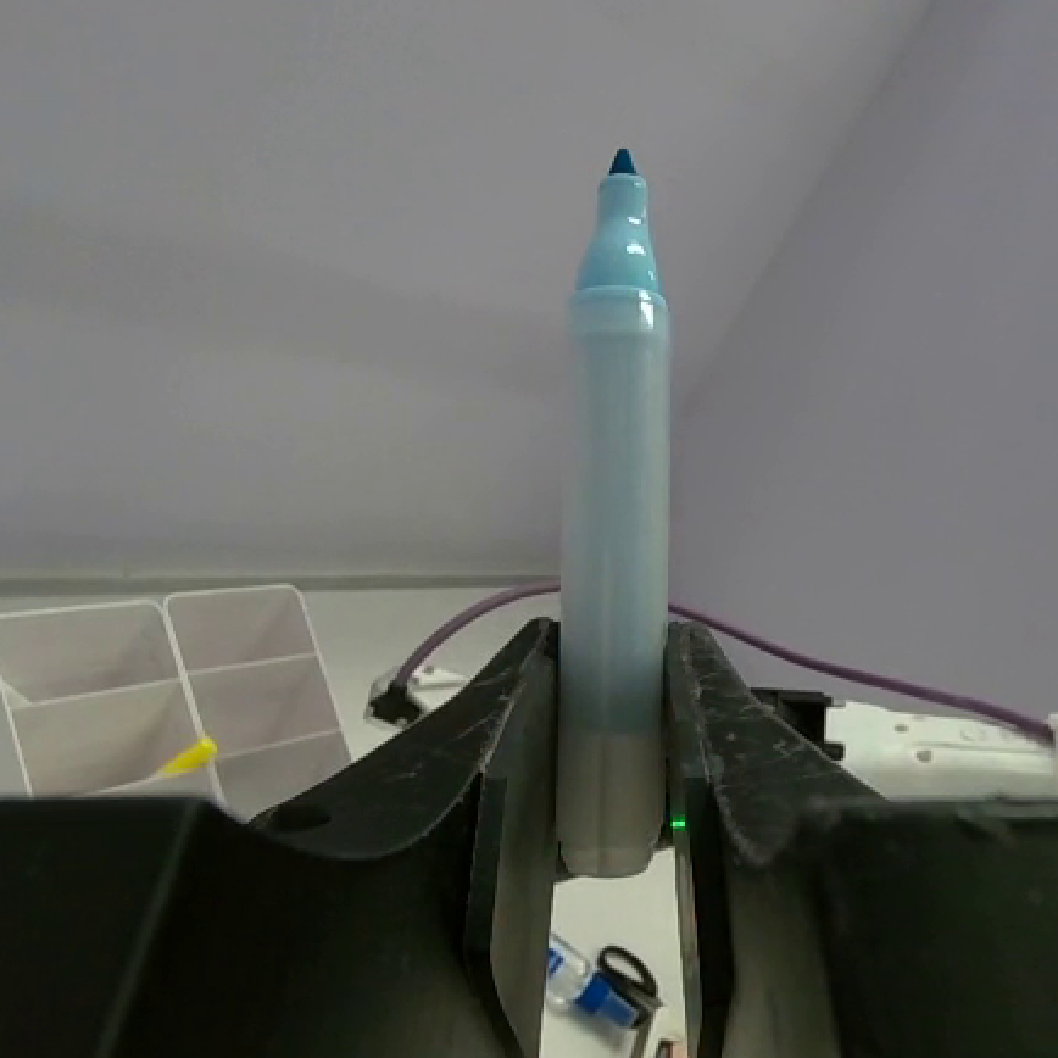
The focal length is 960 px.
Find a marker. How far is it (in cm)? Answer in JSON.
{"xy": [615, 476], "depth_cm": 12.9}
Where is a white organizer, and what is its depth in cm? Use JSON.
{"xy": [91, 703], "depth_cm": 52.4}
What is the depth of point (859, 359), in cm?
97.3
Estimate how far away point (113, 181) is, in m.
0.599
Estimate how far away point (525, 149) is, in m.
0.766
